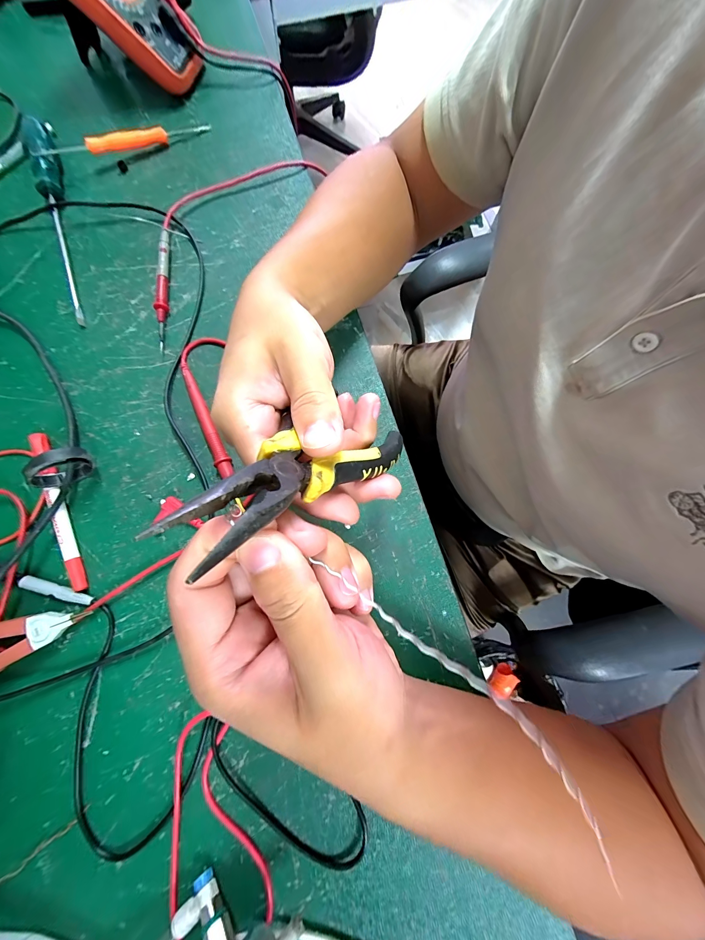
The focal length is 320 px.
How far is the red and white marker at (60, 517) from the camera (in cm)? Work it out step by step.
Edges: (37, 433), (77, 591)
Actual span across the line of sight ≈ 13.5 cm
Span in the image = √((77 - 37)² + (591 - 433)²) = 163 px
Depth = focal length × actual span / span in the image = 320 × 13.5 / 163 = 26.5 cm
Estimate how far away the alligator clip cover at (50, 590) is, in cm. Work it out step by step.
Edges: (18, 579), (91, 602)
Actual span across the line of sight ≈ 6.0 cm
Span in the image = √((91 - 18)² + (602 - 579)²) = 77 px
Depth = focal length × actual span / span in the image = 320 × 6.0 / 77 = 24.9 cm
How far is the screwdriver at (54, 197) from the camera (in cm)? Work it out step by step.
Edges: (22, 114), (85, 323)
Actual span across the line of sight ≈ 21.3 cm
Span in the image = √((85 - 22)² + (323 - 114)²) = 218 px
Depth = focal length × actual span / span in the image = 320 × 21.3 / 218 = 31.3 cm
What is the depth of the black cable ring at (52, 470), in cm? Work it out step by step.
Edges: (25, 479), (88, 454)
Actual span across the line of sight ≈ 5.4 cm
Span in the image = √((88 - 25)² + (479 - 454)²) = 68 px
Depth = focal length × actual span / span in the image = 320 × 5.4 / 68 = 25.4 cm
